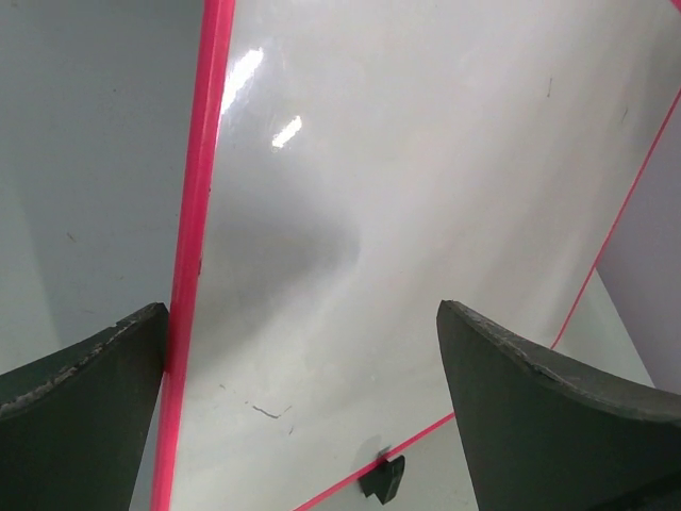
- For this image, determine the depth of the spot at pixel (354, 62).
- 125 millimetres
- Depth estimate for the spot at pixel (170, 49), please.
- 335 millimetres
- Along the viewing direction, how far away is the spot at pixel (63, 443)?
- 80 millimetres
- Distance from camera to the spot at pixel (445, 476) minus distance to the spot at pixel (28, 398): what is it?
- 281 millimetres
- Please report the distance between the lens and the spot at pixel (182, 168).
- 307 millimetres
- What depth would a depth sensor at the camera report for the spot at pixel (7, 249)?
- 214 millimetres
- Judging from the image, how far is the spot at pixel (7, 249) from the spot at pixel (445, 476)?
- 328 millimetres
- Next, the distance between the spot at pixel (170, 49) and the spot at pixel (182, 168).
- 101 millimetres
